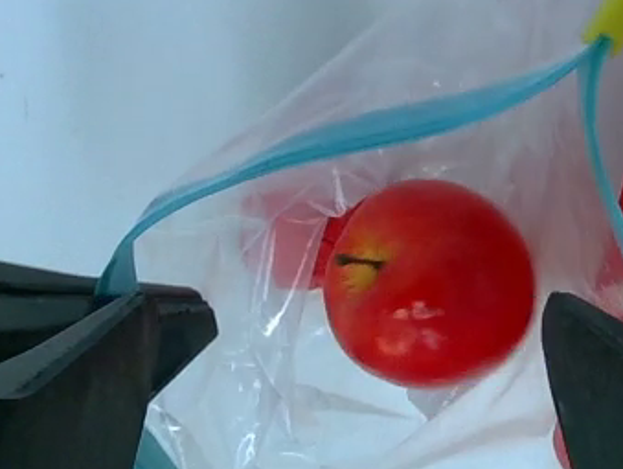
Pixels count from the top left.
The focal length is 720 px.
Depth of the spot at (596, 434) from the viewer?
4.6 inches

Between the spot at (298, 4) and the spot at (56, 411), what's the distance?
12.3 inches

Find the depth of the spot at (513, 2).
12.8 inches

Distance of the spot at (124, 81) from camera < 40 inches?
yes

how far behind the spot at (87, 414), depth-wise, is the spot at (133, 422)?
0.9 inches

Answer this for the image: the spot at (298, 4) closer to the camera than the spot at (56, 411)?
no

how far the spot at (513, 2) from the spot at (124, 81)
9.3 inches

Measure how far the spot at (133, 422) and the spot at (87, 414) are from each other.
0.9 inches

